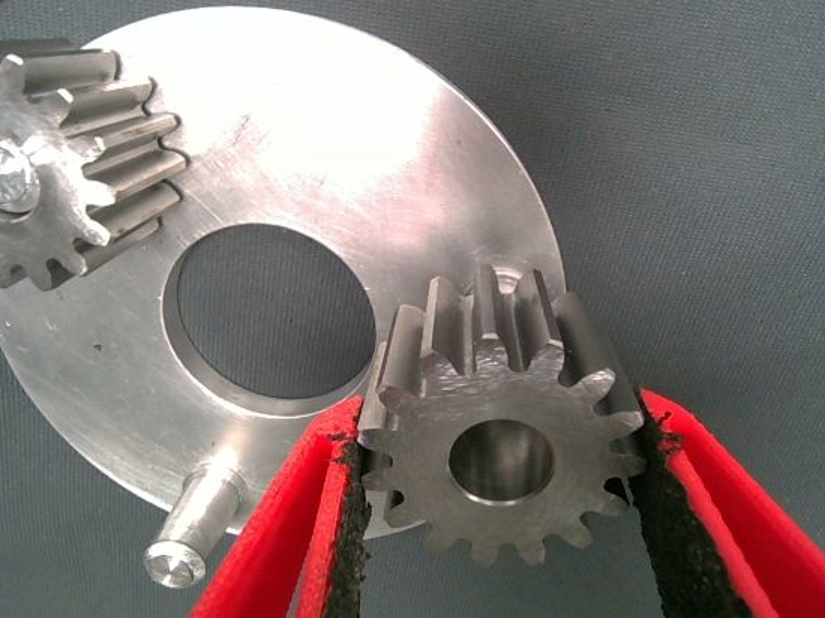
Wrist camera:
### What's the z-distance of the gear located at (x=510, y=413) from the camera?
Roughly 8.0 centimetres

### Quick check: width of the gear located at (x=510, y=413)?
Roughly 3.8 centimetres

